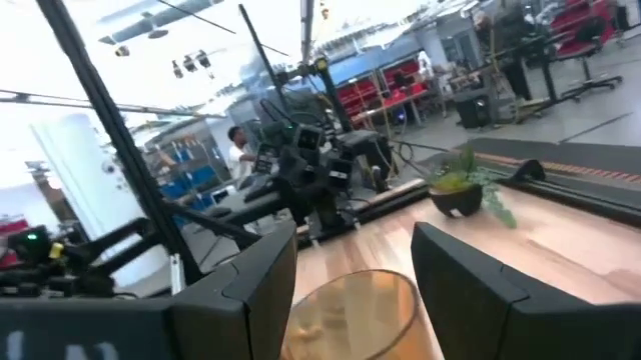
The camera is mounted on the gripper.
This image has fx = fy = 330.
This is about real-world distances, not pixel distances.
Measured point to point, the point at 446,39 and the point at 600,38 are 199.4 centimeters apart.
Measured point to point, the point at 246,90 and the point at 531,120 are 384.9 centimeters apart.
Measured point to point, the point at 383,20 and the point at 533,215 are 482.9 centimeters apart.
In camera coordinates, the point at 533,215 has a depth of 52.4 centimeters.
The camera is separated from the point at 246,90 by 448.9 centimeters.
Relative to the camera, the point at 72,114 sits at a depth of 360.8 centimeters.
